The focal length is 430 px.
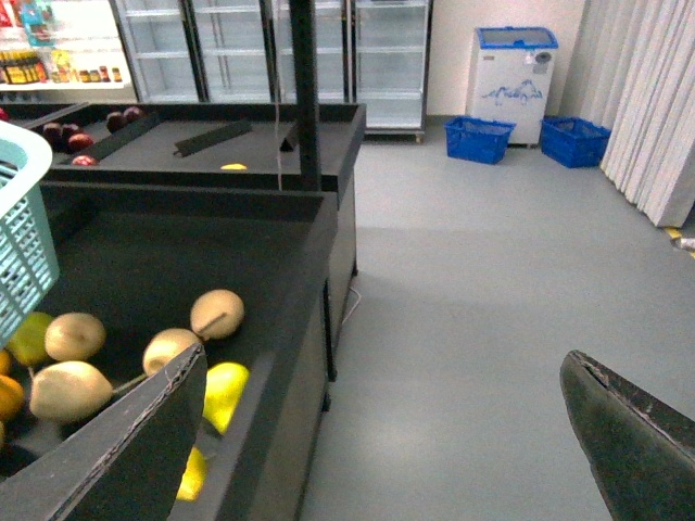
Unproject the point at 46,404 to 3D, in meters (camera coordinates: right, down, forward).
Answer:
(-0.353, 0.162, 0.501)

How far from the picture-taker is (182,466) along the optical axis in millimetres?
88

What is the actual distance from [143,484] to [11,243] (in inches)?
17.37

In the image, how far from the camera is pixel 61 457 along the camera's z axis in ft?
0.215

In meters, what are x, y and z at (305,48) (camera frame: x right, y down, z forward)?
(-0.084, -0.434, 0.856)

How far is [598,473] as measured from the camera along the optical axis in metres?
0.086

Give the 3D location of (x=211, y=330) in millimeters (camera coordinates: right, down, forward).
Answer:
(-206, 97, 651)

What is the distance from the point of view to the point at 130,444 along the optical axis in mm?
70

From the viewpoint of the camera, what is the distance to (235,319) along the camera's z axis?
0.676 m

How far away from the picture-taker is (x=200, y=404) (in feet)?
0.311

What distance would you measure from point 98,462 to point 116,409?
0.037ft

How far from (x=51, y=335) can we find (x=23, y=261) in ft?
0.605

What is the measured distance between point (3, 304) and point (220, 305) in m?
0.279

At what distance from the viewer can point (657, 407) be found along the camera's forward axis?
77 mm

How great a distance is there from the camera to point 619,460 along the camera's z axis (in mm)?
81

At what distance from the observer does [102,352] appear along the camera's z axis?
2.078 ft
